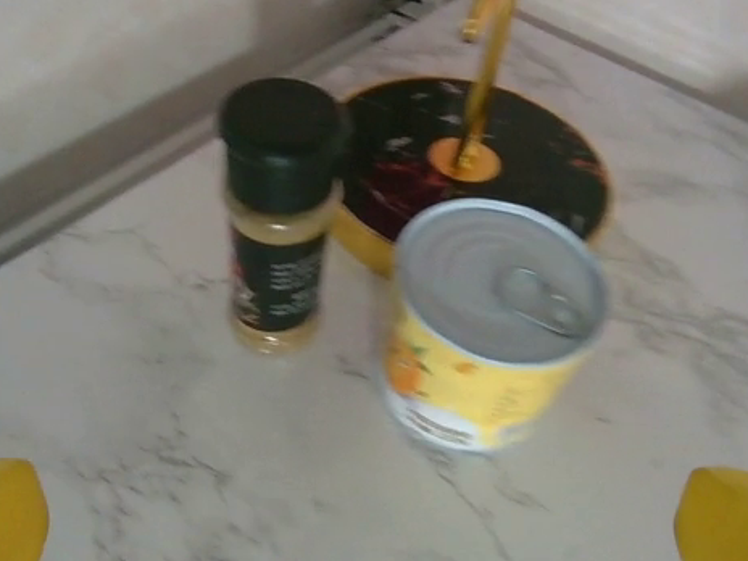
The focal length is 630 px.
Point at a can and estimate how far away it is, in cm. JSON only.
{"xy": [494, 321], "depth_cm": 20.7}
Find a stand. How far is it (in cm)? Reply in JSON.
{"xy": [550, 158], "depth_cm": 33.1}
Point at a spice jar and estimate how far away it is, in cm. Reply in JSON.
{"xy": [278, 213], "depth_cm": 20.1}
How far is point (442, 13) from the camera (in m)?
0.468
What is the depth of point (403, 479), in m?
0.234
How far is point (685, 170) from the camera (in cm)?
37.4
